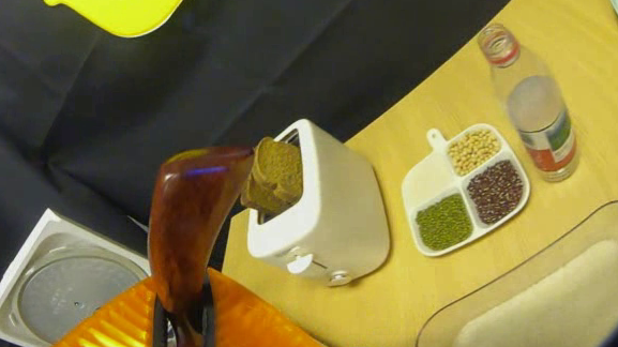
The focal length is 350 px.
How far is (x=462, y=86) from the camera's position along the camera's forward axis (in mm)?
544

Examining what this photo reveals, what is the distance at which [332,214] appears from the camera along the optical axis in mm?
406

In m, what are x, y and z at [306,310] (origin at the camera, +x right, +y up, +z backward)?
(0.015, -0.252, -0.532)

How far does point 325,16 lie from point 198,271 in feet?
2.12

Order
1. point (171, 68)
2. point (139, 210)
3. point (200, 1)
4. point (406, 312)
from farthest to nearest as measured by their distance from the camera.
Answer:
point (139, 210) > point (171, 68) > point (200, 1) > point (406, 312)

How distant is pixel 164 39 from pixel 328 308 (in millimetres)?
662

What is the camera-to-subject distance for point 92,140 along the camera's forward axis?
0.78 m

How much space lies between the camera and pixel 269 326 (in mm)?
106

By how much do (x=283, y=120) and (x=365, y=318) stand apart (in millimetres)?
529

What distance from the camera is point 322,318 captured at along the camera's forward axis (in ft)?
1.63

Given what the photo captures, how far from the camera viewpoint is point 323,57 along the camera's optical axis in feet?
2.26

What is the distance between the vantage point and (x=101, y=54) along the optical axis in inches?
24.46

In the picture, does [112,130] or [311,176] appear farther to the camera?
[112,130]

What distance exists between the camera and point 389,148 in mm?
617

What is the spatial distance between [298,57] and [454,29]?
14.13 inches

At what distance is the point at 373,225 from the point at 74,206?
0.92 m

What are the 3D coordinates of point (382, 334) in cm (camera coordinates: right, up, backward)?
(11.8, -23.8, -40.7)

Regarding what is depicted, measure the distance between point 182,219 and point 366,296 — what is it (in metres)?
0.44

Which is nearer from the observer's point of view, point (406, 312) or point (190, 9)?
point (406, 312)

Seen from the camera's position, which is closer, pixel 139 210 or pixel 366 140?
pixel 366 140

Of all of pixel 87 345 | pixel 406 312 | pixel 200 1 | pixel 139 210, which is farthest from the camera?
pixel 139 210

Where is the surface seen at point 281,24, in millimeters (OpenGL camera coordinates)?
(-39, 332, -632)

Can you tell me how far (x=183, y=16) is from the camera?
60.0 cm
